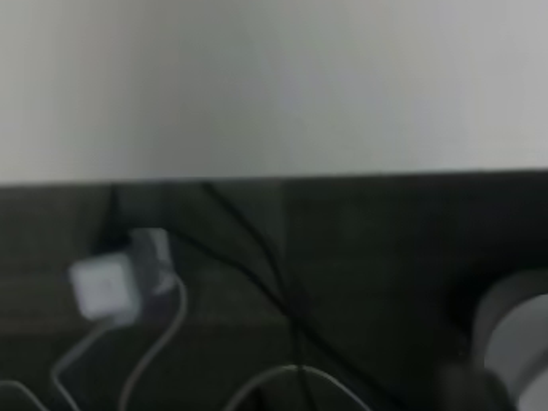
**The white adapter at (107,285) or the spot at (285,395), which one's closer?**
The white adapter at (107,285)

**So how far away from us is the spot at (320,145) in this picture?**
Around 48 cm

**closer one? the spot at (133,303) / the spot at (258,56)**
The spot at (258,56)

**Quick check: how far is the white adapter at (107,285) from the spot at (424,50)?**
Around 92 cm

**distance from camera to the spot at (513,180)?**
Around 143 cm

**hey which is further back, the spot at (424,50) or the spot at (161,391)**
The spot at (161,391)

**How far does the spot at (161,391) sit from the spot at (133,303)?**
Around 27 cm

